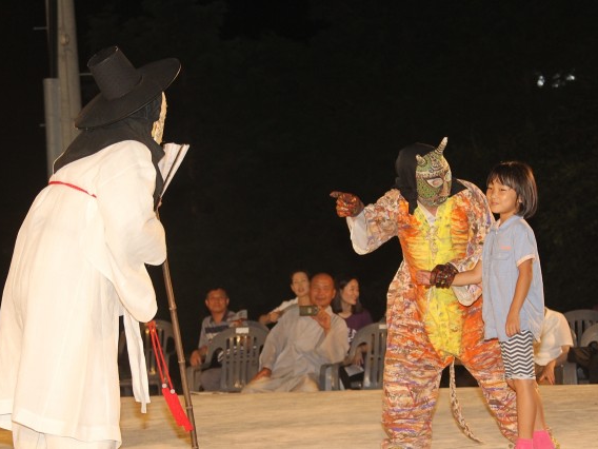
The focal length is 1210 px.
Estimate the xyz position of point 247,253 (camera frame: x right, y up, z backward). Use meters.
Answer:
(-1.05, -0.59, -24.80)

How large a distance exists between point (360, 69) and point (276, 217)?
372cm

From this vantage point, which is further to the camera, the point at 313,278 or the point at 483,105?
the point at 483,105

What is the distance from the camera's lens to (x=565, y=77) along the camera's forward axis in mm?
20353

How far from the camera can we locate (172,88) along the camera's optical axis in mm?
26192

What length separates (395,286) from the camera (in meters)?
5.93

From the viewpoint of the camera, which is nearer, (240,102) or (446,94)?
(446,94)

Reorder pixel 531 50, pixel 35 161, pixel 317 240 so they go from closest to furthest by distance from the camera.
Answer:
pixel 35 161, pixel 531 50, pixel 317 240

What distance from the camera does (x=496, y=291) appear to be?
552 centimetres

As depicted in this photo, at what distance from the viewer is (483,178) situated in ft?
60.0

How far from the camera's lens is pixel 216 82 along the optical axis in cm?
2649

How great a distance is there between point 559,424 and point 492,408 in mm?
1315

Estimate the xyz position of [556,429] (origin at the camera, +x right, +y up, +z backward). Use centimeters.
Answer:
(144, -114, -671)

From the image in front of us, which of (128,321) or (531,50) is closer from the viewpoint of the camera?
(128,321)

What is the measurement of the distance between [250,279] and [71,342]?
2047 cm

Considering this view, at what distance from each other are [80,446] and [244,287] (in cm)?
2038

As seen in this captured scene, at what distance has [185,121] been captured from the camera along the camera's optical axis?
88.0ft

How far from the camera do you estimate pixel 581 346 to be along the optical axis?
9723 millimetres

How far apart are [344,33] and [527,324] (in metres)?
20.1

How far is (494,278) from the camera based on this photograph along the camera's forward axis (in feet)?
18.1

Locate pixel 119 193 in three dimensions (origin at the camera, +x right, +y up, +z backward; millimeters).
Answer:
(-590, 102, -3972)

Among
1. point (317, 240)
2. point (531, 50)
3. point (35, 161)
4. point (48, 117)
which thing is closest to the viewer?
point (48, 117)

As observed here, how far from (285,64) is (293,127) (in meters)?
1.54
